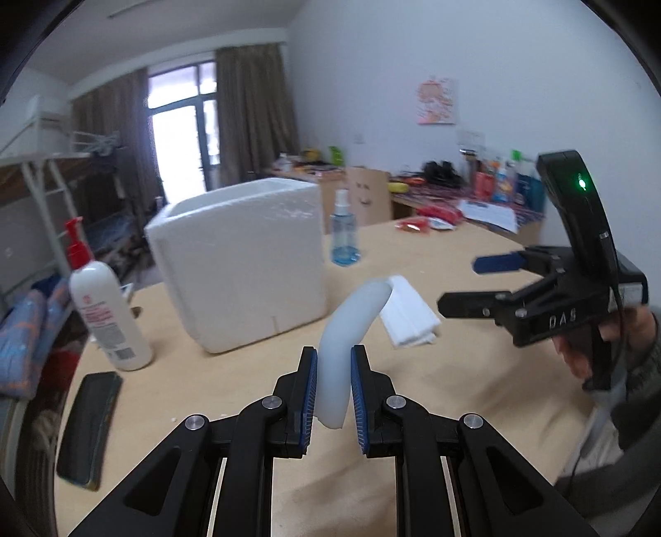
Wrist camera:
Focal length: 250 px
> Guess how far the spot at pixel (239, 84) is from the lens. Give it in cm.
Around 246.4 centimetres.
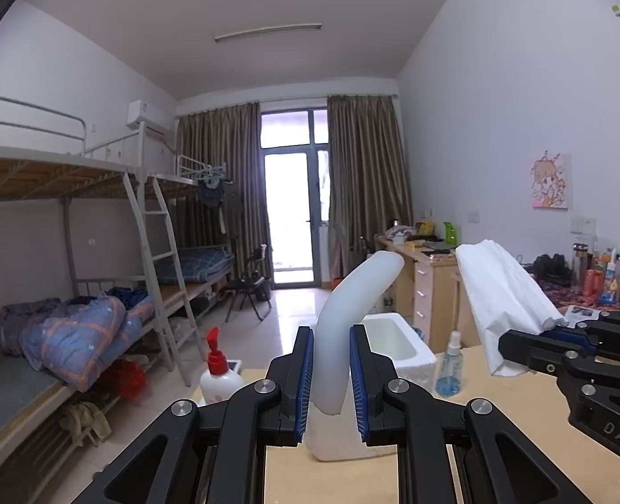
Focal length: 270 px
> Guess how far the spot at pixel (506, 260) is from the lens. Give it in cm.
Around 16.4 centimetres.
